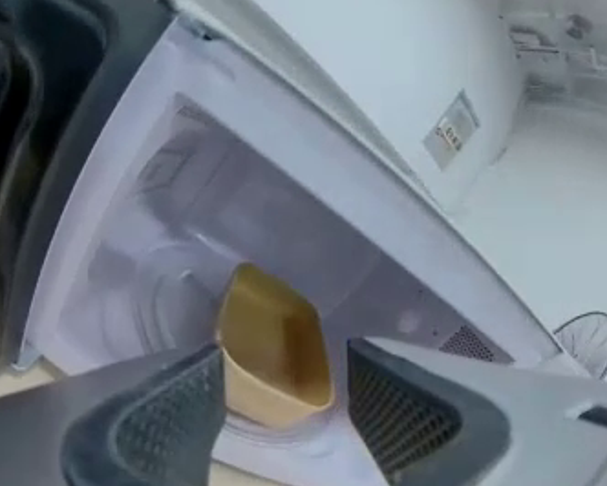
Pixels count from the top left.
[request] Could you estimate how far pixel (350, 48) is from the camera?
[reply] 4.6ft
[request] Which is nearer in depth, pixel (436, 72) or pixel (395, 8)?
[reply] pixel (395, 8)
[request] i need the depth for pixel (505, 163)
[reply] 7.6ft
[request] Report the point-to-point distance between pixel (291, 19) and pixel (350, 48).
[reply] 1.3ft
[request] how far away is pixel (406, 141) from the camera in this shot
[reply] 6.4ft
